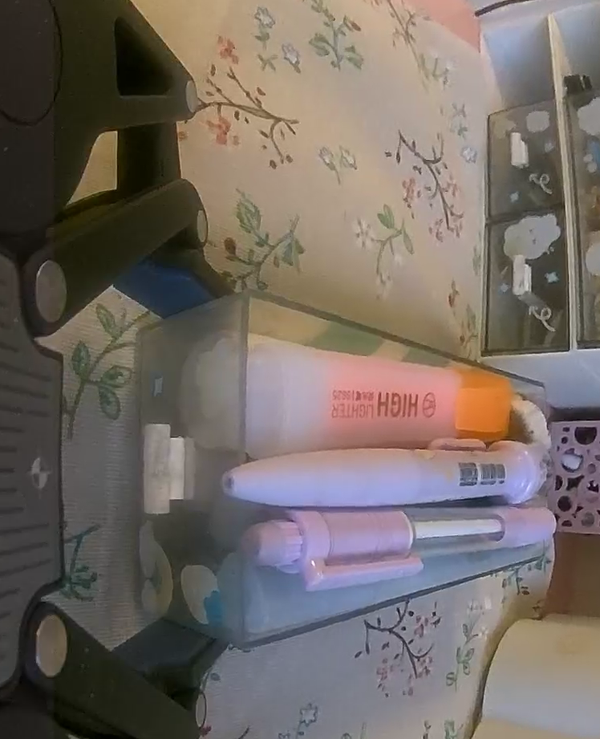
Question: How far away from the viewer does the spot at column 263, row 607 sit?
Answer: approx. 10.8 cm

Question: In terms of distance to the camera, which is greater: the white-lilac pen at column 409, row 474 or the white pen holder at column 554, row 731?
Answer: the white pen holder

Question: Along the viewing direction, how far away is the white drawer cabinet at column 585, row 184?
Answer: approx. 25.6 cm

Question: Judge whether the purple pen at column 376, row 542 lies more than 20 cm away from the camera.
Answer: no

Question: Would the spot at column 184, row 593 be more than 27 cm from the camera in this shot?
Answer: no

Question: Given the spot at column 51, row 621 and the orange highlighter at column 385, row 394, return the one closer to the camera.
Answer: the spot at column 51, row 621

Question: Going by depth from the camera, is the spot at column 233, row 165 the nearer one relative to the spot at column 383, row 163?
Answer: yes

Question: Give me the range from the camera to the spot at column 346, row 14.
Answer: approx. 22.4 cm

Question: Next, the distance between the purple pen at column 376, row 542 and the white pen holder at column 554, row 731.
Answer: approx. 18.6 cm

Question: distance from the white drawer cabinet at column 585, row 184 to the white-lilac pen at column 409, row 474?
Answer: approx. 20.1 cm

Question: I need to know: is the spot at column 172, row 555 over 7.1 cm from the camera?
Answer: yes

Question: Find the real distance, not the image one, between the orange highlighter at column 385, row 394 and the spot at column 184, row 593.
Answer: approx. 6.5 cm

